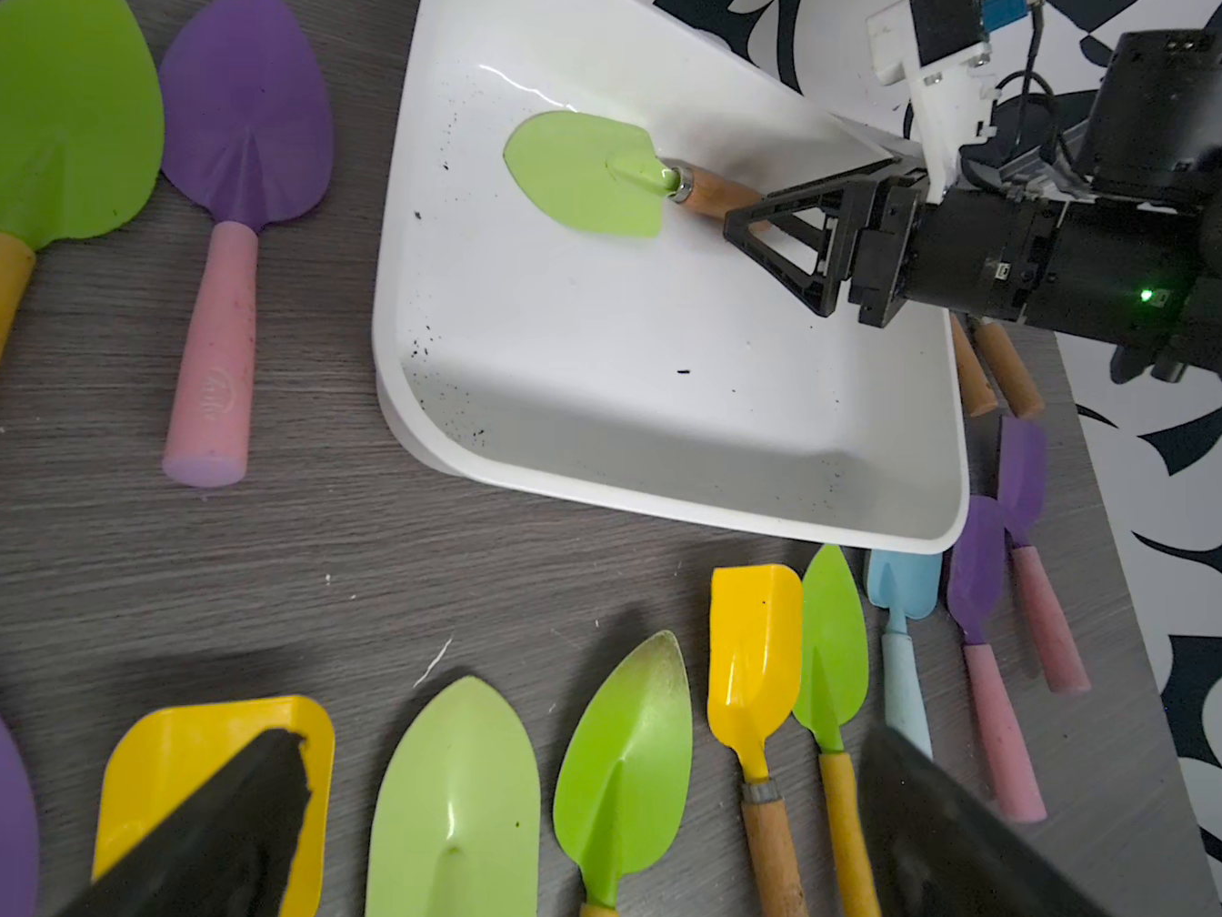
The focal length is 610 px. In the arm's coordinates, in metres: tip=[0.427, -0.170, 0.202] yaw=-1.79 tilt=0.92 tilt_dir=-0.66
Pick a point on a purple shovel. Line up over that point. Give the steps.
Purple shovel: at (243, 84)
Where the gripper would land: (351, 694)
Error right in the picture ≈ -0.076 m
Error up in the picture ≈ 0.239 m
Picture right, in the arm's axes = (cos(yaw), sin(yaw)) = (cos(-1.79), sin(-1.79)) = (-0.217, -0.976)
Picture up, in the arm's axes = (-sin(yaw), cos(yaw)) = (0.976, -0.217)
Move = error right × picture right + error up × picture up = -0.076 × (-0.217, -0.976) + 0.239 × (0.976, -0.217) = (0.250, 0.022) m
Goal = tip + move = (0.427, -0.170) + (0.250, 0.022) = (0.677, -0.148) m
Length of the move = √(0.250² + 0.022²) = 0.251 m
Lined up before the move (within 0.02 m)? 0.251 ≥ 0.02, so no
